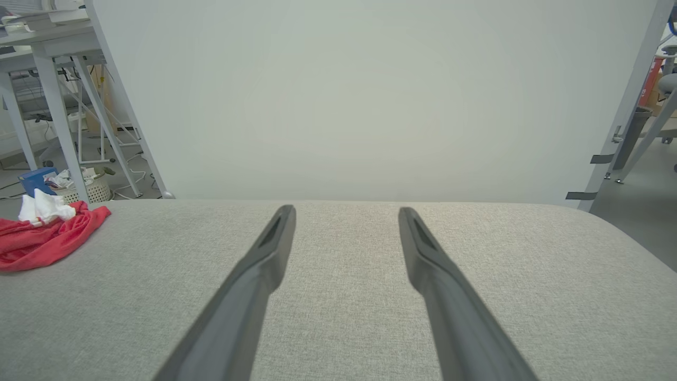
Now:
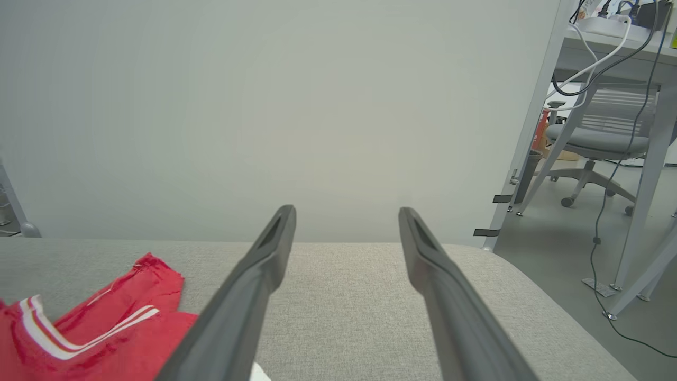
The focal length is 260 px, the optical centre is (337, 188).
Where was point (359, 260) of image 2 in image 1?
[452, 215]
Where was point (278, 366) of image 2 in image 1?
[400, 285]
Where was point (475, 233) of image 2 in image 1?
[567, 196]
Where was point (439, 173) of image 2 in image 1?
[530, 134]
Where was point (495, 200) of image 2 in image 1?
[593, 160]
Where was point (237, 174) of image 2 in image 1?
[329, 145]
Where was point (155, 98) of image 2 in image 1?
[261, 82]
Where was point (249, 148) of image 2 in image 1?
[339, 120]
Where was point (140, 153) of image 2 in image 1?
[250, 131]
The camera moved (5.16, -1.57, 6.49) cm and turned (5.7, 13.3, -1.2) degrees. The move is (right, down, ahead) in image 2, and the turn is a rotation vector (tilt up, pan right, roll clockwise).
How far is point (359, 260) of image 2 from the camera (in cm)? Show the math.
In image 1: (452, 215)
Lens distortion: small
Without the rotation = (452, 215) rotated by (-5.7, -13.3, 1.2) degrees = (386, 240)
Disparity in x = 386 - 359 = 27 px
Pixels from centre = 386 - 337 = 49 px
Depth = (focal length × move right - pixels from centre × move ahead) / disparity = (260 × 5.16 - 49 × 6.49) / 27 = (1341.6 - 318.01) / 27 = 1023.59 / 27 = 37.9 cm
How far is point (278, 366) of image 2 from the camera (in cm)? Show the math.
In image 1: (400, 285)
Lens distortion: small
Without the rotation = (400, 285) rotated by (-5.7, -13.3, 1.2) degrees = (337, 313)
Disparity in x = 337 - 278 = 59 px
Pixels from centre = 337 - 337 = 0 px
Depth = (focal length × move right - pixels from centre × move ahead) / disparity = (260 × 5.16 - 0 × 6.49) / 59 = (1341.6 - 0) / 59 = 1341.6 / 59 = 22.7 cm
